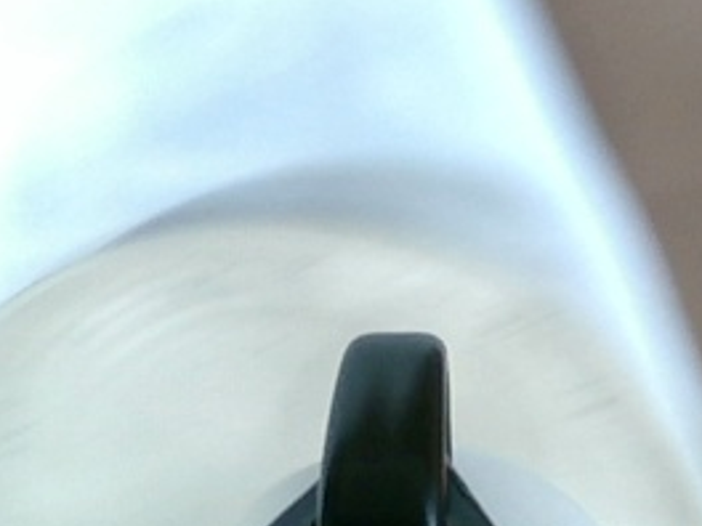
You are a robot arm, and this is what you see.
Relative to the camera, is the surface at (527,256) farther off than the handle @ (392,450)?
Yes
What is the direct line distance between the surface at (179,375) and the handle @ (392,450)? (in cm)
17.6 centimetres
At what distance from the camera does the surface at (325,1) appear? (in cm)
24.8 centimetres
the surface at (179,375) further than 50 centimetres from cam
No
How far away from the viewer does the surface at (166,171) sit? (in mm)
274 millimetres
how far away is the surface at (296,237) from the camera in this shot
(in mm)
269 millimetres
